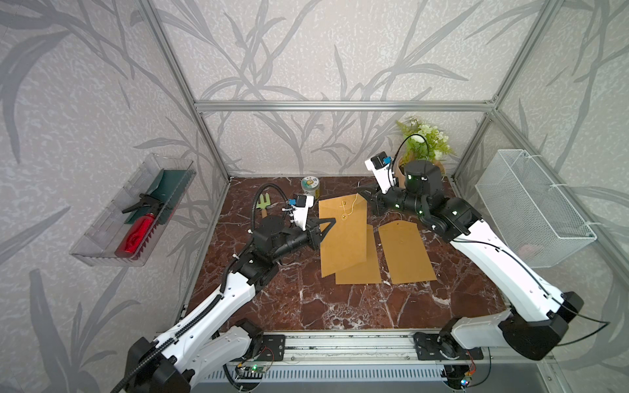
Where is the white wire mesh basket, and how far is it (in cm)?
(544, 230), 62.2 cm
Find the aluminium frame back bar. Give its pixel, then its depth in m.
(466, 106), 0.955 m
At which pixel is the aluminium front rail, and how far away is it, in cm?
(317, 348), 76.4 cm
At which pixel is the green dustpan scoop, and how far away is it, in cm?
(160, 202), 67.8 cm
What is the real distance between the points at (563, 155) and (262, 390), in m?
1.111
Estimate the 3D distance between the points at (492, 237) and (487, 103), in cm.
73.6
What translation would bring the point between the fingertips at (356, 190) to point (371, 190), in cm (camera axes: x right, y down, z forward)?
3.0, 0.2, -7.0
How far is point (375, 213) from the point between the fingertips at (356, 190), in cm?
10.6
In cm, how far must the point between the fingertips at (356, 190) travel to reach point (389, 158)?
15.4
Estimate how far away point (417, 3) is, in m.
0.732
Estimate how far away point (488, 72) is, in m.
0.883
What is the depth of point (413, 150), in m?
0.996
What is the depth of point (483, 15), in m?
0.756
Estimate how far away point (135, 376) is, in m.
0.396
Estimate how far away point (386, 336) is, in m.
0.783
